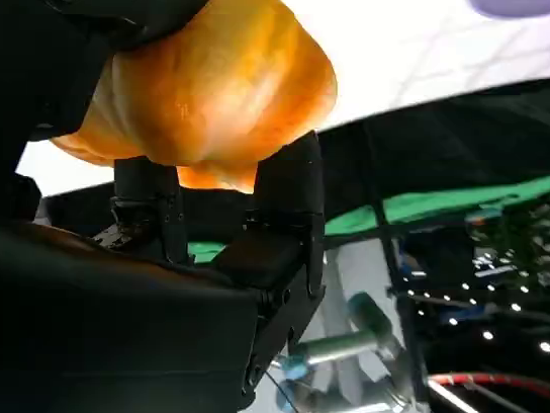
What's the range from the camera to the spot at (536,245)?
12.8 feet.

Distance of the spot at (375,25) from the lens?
The spot at (375,25) sits about 0.9 feet away.

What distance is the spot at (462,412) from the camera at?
Maybe 12.2 feet.

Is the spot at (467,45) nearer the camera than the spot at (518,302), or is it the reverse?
The spot at (467,45) is in front.

